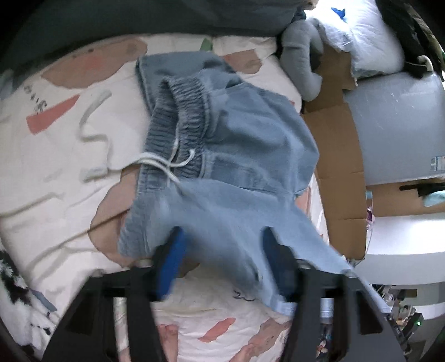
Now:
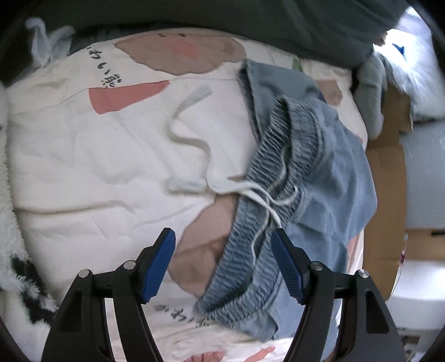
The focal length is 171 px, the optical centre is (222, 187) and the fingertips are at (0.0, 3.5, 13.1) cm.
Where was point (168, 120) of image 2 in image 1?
[78, 126]
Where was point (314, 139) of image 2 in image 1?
[200, 104]
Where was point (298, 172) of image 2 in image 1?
[192, 137]
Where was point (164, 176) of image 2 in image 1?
[79, 169]
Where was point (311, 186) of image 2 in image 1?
[217, 146]
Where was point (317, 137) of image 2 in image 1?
[203, 101]
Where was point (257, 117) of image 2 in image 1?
[149, 102]
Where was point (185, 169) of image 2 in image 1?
[93, 160]
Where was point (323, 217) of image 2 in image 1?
[235, 172]
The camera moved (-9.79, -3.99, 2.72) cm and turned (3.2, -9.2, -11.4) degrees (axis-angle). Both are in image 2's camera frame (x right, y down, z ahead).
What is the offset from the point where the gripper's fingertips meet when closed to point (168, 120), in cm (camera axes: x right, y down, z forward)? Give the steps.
Match in image 1: (78, 126)
Lens distortion: too large to triangulate
Depth ≈ 18.1 cm
Right of the camera ≈ -6.3 cm
Down from the camera ≈ -7.8 cm
From the fingertips = (right, down, depth) - fingertips = (-6.3, -7.8, 18.1) - (0.0, 3.5, 13.1) = (-6.3, -11.3, 5.0) cm
Would closing now pinch that exact spot? no
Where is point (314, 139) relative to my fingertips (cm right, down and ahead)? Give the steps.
Match in image 1: (200, 104)
Lens distortion: too large to triangulate
Depth ≈ 20.0 cm
Right of the camera ≈ 12.4 cm
Down from the camera ≈ -6.4 cm
From the fingertips = (right, down, depth) - fingertips = (12.4, -6.4, 20.0) - (0.0, 3.5, 13.1) = (12.4, -9.9, 6.9) cm
Would closing now pinch that exact spot? no
